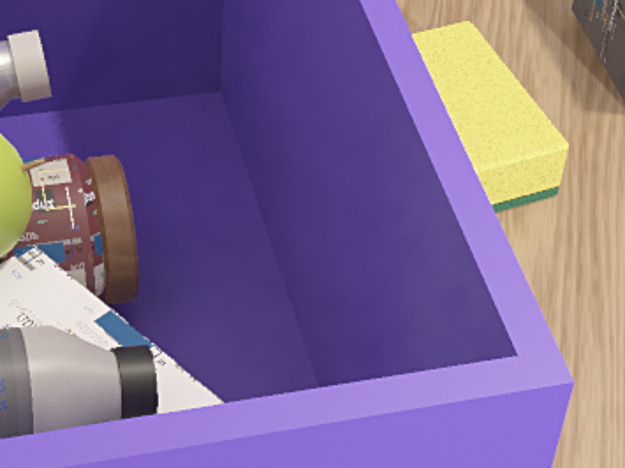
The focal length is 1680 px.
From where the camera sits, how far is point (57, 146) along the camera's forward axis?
84.8cm

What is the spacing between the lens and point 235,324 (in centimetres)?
77.1

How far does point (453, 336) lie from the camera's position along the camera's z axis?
53.9 centimetres

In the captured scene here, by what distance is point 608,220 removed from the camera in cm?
83.9

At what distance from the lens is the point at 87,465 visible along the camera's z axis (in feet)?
1.460

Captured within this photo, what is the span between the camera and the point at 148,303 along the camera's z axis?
2.549 feet

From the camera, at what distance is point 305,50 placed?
0.684 metres
